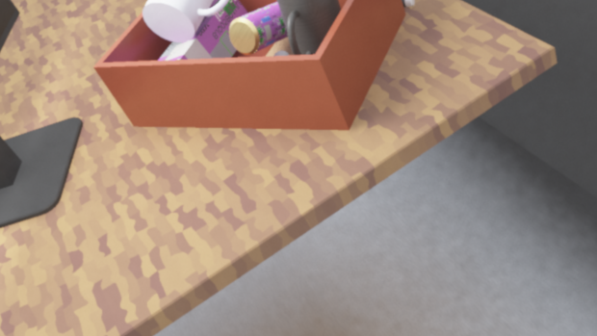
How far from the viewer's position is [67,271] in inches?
37.51

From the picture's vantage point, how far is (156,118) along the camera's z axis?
1106 millimetres

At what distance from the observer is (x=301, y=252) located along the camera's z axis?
1.98 meters

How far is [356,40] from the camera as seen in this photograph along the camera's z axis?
95.9 centimetres

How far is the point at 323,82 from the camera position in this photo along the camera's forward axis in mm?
901

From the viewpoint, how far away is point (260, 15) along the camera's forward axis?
1003mm

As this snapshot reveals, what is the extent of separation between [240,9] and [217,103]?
0.24 m

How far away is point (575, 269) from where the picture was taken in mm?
1633

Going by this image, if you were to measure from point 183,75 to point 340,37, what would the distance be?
23.2cm

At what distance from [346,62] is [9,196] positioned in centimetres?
55.5

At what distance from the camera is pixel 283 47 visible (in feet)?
3.55

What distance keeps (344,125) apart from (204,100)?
8.34 inches

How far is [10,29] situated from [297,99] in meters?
0.58

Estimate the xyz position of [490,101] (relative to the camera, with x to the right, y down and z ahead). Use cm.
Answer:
(24.9, -8.6, 91.8)

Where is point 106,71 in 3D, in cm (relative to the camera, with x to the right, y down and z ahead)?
(-28.0, -14.1, 106.6)

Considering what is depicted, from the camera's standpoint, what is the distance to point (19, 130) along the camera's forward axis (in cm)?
126.8

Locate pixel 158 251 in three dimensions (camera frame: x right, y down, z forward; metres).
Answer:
(-0.174, 0.104, 0.916)
